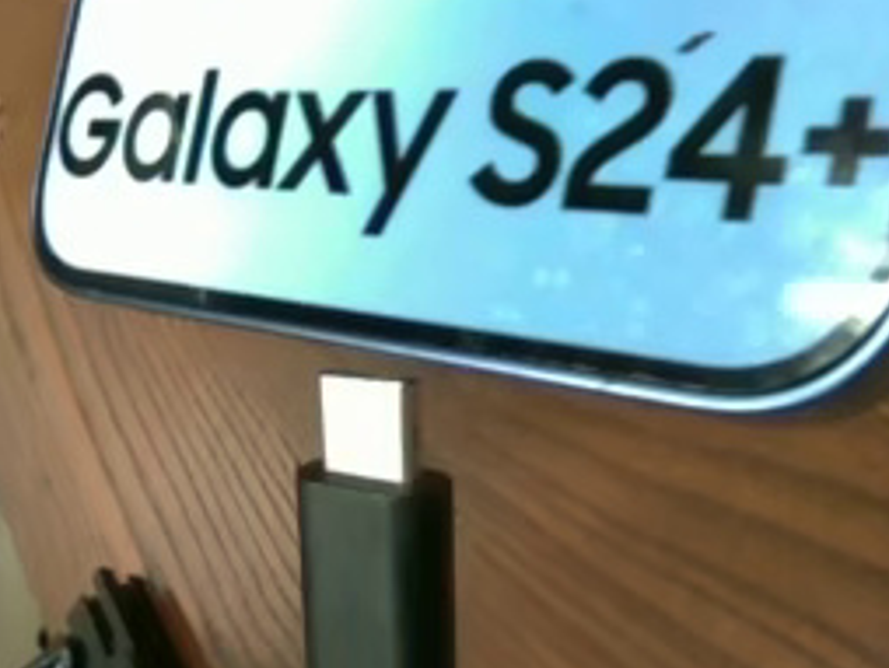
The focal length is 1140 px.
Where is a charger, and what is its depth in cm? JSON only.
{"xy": [379, 596], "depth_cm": 8.8}
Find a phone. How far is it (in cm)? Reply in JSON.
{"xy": [519, 54], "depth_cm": 6.7}
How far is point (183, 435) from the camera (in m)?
0.455
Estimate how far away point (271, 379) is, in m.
0.423
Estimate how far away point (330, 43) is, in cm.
7.5
